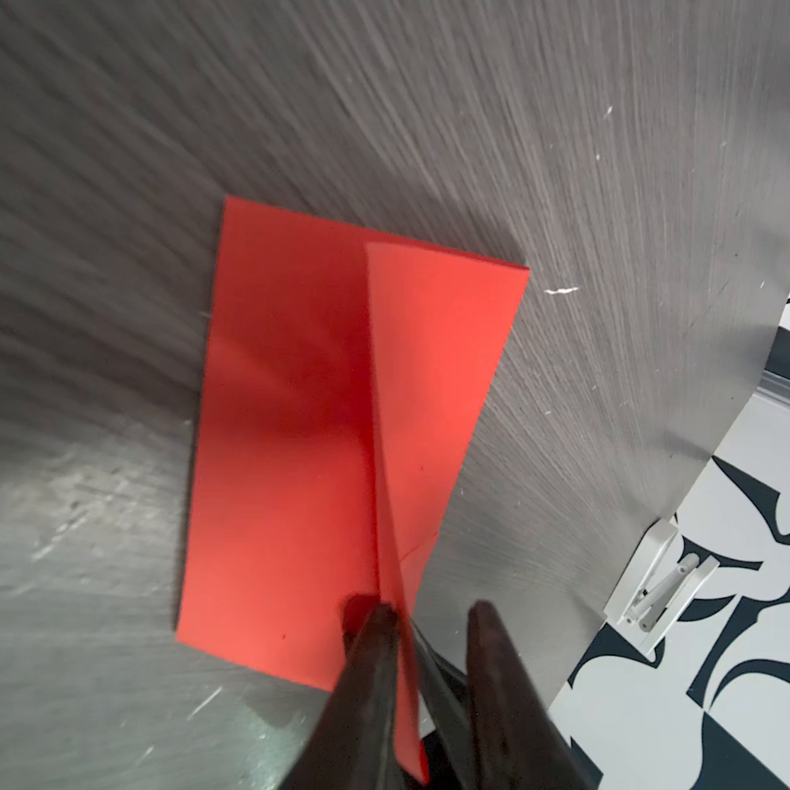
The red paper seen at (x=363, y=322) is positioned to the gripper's left.
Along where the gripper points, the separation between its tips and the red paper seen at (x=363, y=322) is 3.7 centimetres.
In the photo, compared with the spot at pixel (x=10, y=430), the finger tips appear lower.
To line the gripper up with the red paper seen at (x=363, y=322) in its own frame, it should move 1.4 centimetres left and 5.2 centimetres up.
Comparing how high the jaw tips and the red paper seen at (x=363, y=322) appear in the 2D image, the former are lower.
